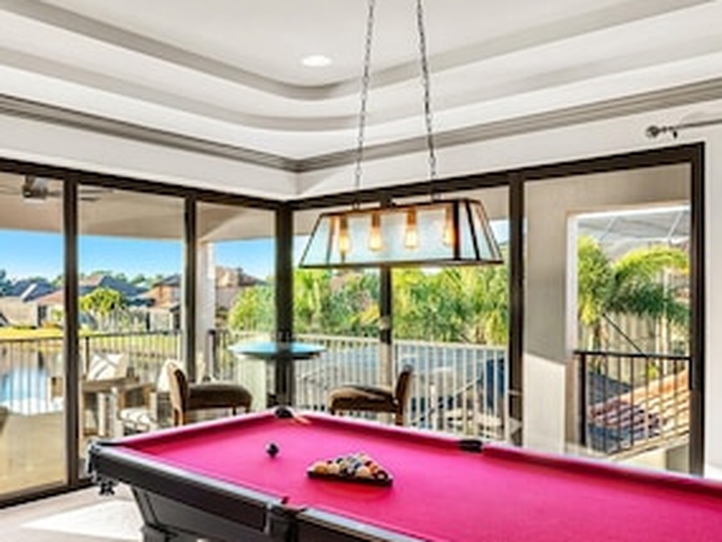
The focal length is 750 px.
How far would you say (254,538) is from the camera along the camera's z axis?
102 inches

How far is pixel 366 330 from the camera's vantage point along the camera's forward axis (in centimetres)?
659

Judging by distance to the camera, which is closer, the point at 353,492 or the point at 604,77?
the point at 353,492

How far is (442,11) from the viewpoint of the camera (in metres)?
3.78

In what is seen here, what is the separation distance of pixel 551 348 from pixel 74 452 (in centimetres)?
341

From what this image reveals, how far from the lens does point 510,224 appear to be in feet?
18.0

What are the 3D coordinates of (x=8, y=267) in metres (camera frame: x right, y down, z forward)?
(-2.38, -0.03, 4.78)

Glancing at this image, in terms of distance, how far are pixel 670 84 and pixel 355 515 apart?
3461 mm

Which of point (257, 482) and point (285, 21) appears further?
point (285, 21)

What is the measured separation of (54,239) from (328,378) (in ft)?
9.76

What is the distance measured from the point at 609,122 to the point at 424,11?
1794mm

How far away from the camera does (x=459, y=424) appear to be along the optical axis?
619cm

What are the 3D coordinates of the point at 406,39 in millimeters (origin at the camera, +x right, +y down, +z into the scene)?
(224, -1258, 4176)

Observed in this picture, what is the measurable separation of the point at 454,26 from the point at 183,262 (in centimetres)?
307

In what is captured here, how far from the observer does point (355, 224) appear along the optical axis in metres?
3.20

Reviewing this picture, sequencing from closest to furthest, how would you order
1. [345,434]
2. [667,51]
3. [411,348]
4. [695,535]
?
[695,535]
[345,434]
[667,51]
[411,348]

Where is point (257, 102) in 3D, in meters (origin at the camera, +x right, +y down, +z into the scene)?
(-0.72, -1.12, 4.99)

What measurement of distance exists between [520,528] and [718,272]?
2940 mm

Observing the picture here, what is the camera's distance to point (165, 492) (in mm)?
2676

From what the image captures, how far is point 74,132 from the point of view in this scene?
16.1 feet

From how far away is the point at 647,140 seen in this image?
16.1 ft

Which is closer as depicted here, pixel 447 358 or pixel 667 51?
pixel 667 51

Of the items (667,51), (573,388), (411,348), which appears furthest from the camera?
(411,348)
